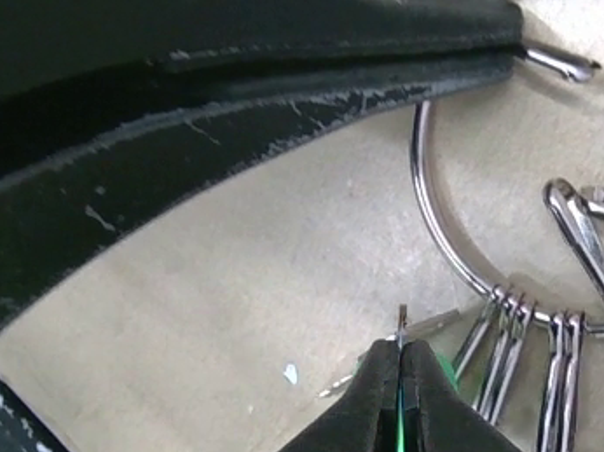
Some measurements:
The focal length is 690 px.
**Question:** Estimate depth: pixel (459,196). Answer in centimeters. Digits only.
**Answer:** 16.5

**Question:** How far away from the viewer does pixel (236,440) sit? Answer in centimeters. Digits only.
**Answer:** 21.9

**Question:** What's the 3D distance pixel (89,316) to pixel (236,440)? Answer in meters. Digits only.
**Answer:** 0.076

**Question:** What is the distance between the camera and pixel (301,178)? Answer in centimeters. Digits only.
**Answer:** 19.3

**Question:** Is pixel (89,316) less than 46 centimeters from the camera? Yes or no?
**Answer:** Yes

